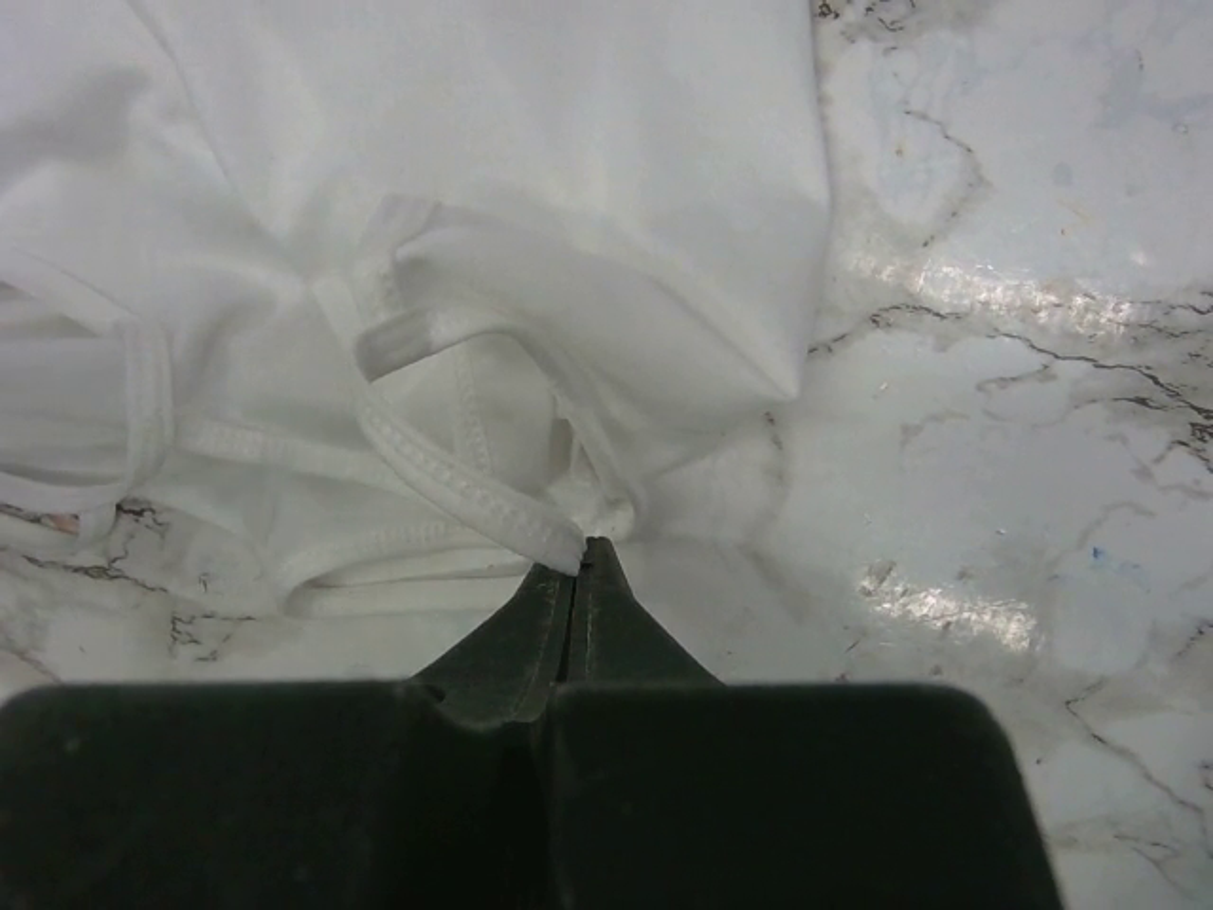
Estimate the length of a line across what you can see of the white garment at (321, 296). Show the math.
Actual size ≈ 18.6 cm
Edges: (12, 296), (814, 296)
Size in the image = 814 - 12 = 802 px
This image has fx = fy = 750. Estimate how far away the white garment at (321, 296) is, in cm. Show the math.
Depth = focal length · actual size / size in the image = 750 · 18.6 / 802 = 17.4 cm
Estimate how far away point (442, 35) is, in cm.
15.9
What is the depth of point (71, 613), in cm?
21.5
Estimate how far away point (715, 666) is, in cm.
18.1
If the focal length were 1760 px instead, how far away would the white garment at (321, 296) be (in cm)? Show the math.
Depth = focal length · actual size / size in the image = 1760 · 18.6 / 802 = 40.8 cm
